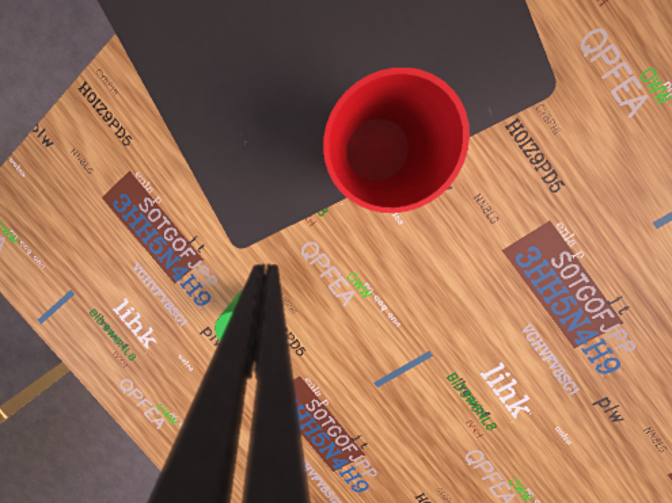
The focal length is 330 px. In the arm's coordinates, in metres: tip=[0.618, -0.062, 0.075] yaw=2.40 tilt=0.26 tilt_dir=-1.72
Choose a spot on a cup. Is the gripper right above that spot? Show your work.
Cup: at (397, 140)
Spot straight below the gripper: (311, 205)
Error right in the picture ≈ 0.064 m
Error up in the picture ≈ 0.050 m
Picture right, in the arm's axes = (cos(yaw), sin(yaw)) = (cos(2.40), sin(2.40)) = (-0.737, 0.675)
Picture up, in the arm's axes = (-sin(yaw), cos(yaw)) = (-0.675, -0.737)
Move = error right × picture right + error up × picture up = 0.064 × (-0.737, 0.675) + 0.050 × (-0.675, -0.737) = (-0.081, 0.006) m
New position = tip + move = (0.618, -0.062) + (-0.081, 0.006) = (0.537, -0.056) m
Length of the move = √((-0.081)² + 0.006²) = 0.081 m
Lined up (within 0.02 m)? 0.081 ≥ 0.02, so no
